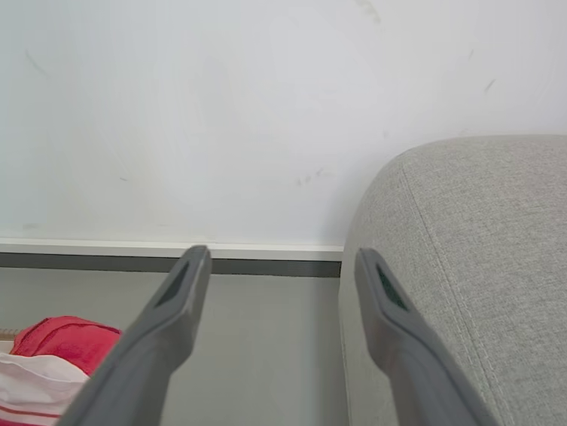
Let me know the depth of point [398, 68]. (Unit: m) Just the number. 0.469
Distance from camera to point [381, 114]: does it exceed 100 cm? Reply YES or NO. NO
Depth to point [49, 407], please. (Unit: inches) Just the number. 13.8
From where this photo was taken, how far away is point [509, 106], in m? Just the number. 0.487
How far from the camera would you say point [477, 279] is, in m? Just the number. 0.224
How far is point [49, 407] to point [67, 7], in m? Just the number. 0.454
